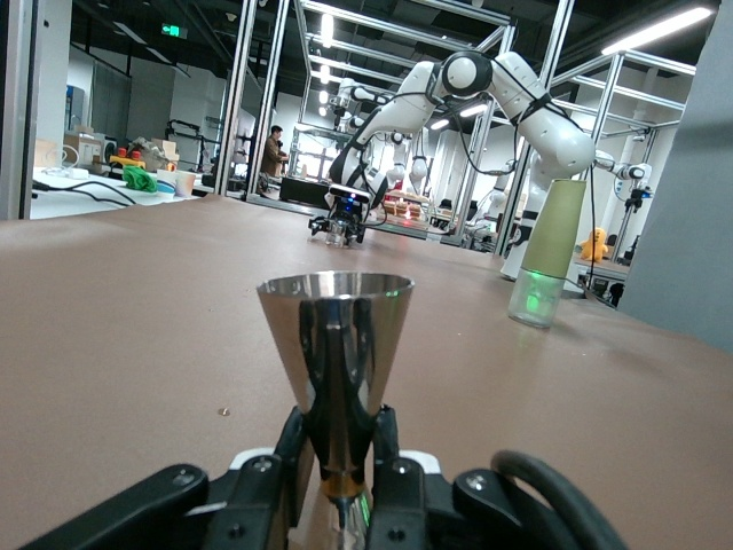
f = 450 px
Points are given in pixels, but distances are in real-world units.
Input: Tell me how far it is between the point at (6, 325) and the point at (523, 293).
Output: 65.4 cm
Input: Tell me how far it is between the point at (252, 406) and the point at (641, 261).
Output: 203.6 cm
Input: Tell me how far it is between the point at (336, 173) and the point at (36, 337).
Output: 94.6 cm
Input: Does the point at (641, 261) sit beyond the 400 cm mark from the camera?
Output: no
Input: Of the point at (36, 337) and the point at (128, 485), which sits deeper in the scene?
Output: the point at (36, 337)
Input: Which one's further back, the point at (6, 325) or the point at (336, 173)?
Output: the point at (336, 173)
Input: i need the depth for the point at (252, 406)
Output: 29.3 cm
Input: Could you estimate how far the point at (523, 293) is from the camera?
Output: 72.2 cm
